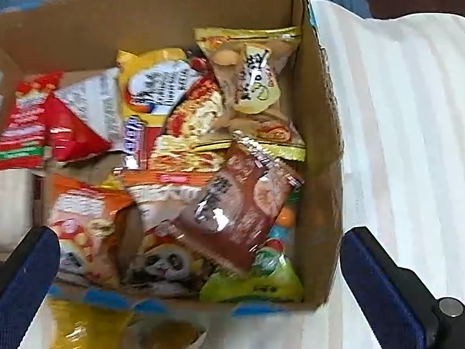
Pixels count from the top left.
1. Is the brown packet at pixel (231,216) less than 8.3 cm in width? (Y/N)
Y
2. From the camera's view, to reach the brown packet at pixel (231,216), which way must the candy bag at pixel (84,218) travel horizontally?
right
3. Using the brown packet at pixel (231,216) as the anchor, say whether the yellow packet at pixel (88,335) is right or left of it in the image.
left
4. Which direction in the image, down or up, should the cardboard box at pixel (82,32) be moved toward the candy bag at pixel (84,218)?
down
